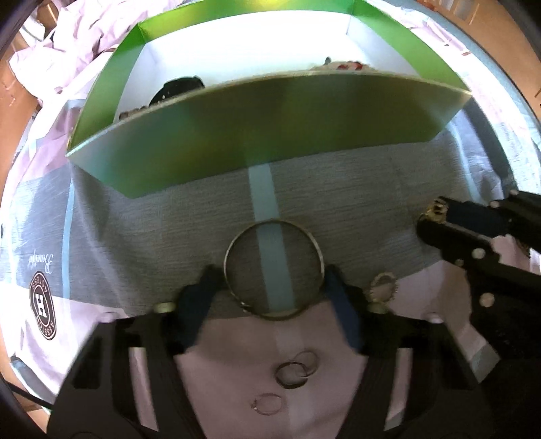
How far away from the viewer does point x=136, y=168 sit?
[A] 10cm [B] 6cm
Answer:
A
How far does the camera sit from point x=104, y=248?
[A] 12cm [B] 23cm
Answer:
A
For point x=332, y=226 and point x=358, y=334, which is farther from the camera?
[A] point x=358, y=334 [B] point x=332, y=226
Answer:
B
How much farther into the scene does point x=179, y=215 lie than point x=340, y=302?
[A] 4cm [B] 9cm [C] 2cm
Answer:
A
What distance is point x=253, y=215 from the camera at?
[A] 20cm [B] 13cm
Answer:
B
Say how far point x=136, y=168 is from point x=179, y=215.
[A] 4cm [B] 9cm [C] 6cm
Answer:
A
